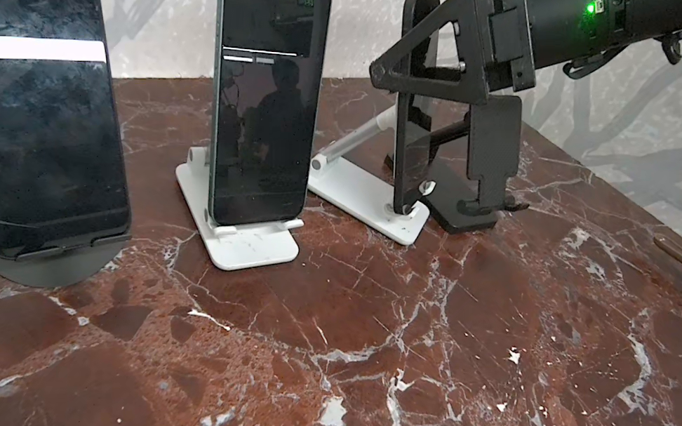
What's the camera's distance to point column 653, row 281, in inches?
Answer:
20.0
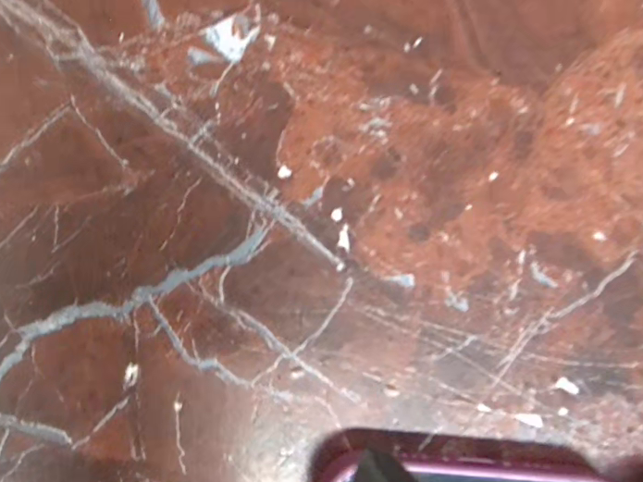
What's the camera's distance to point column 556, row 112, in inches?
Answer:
6.6
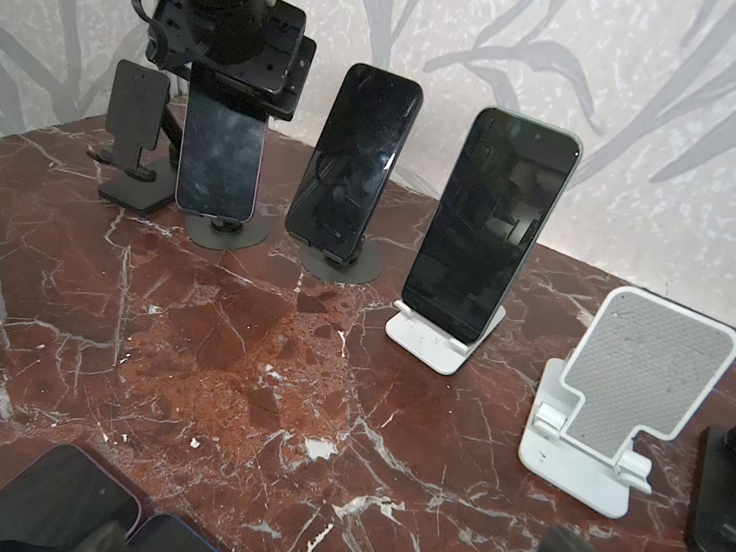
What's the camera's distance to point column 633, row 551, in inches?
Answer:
9.9
